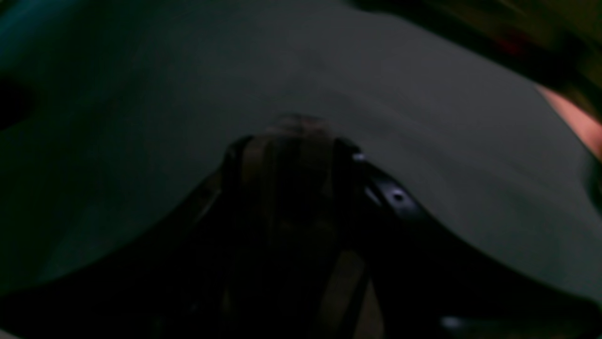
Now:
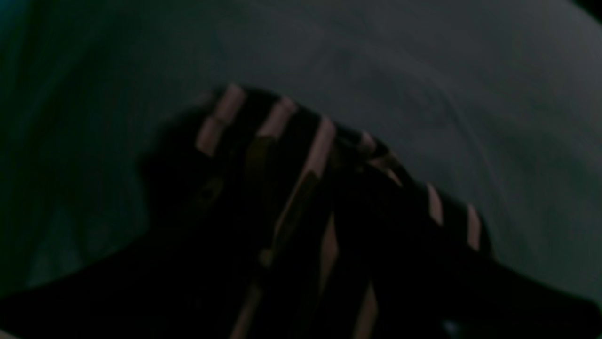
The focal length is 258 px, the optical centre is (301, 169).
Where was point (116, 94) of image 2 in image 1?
[156, 108]
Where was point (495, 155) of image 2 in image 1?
[449, 176]
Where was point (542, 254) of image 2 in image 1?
[481, 247]
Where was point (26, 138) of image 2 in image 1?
[71, 138]
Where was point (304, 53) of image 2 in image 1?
[312, 90]
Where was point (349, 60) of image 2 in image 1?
[346, 99]
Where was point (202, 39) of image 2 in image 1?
[232, 72]
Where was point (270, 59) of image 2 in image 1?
[286, 93]
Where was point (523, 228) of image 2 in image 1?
[468, 229]
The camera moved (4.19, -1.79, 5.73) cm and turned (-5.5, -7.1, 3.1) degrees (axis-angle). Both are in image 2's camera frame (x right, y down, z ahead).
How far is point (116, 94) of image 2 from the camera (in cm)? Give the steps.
Match in image 1: (156, 108)
Lens distortion: small
Corrected for the turn = (156, 108) rotated by (5.5, 7.1, -3.1) degrees = (189, 93)
Disparity in x = 189 - 116 = 73 px
Pixels from centre = 189 - 301 = -112 px
Depth = (focal length · move right - pixels from centre · move ahead) / disparity = (258 · 4.19 - (-112) · 5.73) / 73 = (1081.02 - (-641.76)) / 73 = 1722.78 / 73 = 23.6 cm
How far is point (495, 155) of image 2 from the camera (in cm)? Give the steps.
Match in image 1: (449, 176)
Lens distortion: small
Corrected for the turn = (449, 176) rotated by (5.5, 7.1, -3.1) degrees = (495, 141)
Disparity in y = 141 - 155 = -14 px
Pixels from centre = 141 - 169 = -28 px
Depth = (focal length · move down - pixels from centre · move ahead) / disparity = (258 · (-1.79) - (-28) · 5.73) / (-14) = (-461.82 - (-160.44)) / (-14) = -301.38 / (-14) = 21.5 cm
